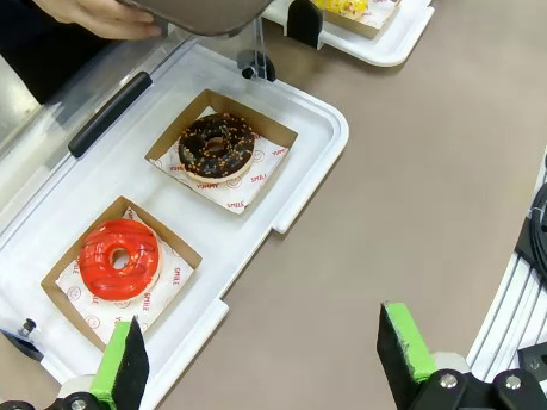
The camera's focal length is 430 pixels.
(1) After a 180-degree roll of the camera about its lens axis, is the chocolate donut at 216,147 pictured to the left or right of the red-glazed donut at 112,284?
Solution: left
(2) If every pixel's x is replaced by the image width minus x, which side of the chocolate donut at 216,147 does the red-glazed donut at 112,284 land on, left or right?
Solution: right
